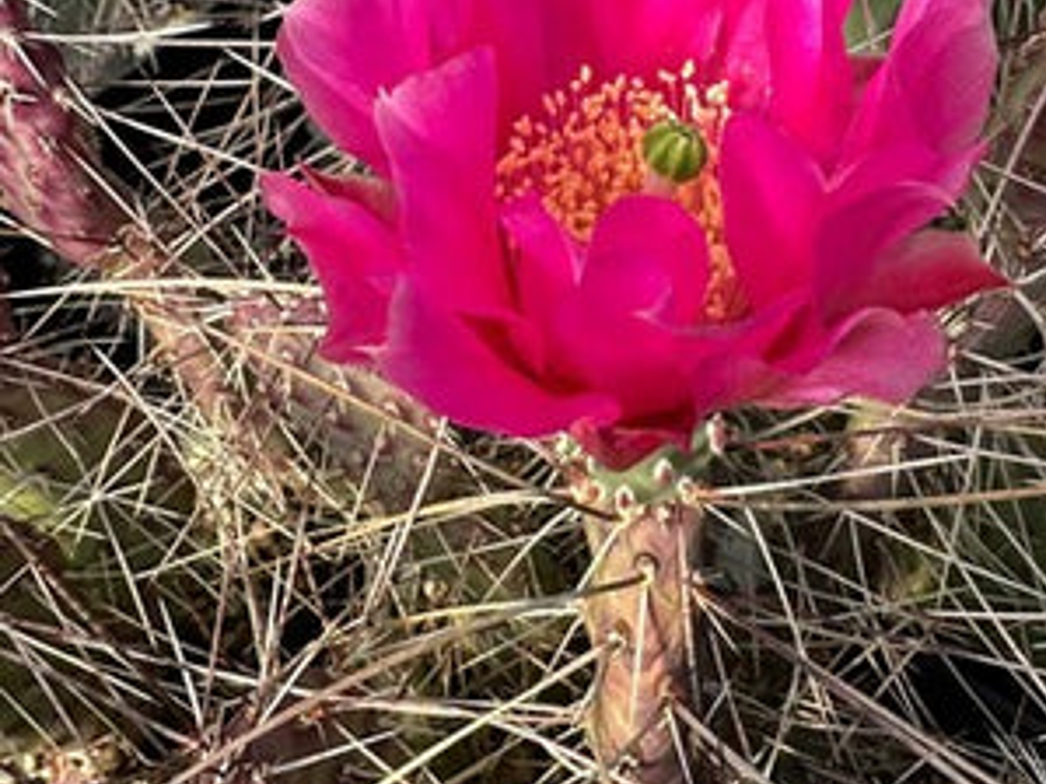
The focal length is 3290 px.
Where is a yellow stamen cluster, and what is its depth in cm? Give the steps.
Position in the image: (613, 155)
Edge pixels: (523, 117), (718, 197)
Size in pixels = sqrt((718 - 523)**2 + (197 - 117)**2) = 211 px
Physical size ~ 2.4 cm
Depth = focal length * physical size / size in pixels = 3290 * 2.4 / 211 = 37.4 cm
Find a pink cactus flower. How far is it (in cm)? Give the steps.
Position in the image: (638, 124)
Edge pixels: (267, 180), (981, 124)
Size in pixels = sqrt((981 - 267)**2 + (180 - 124)**2) = 716 px
Physical size ~ 7.6 cm
Depth = focal length * physical size / size in pixels = 3290 * 7.6 / 716 = 34.9 cm
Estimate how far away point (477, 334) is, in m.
0.335
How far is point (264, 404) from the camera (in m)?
0.478
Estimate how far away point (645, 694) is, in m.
0.383
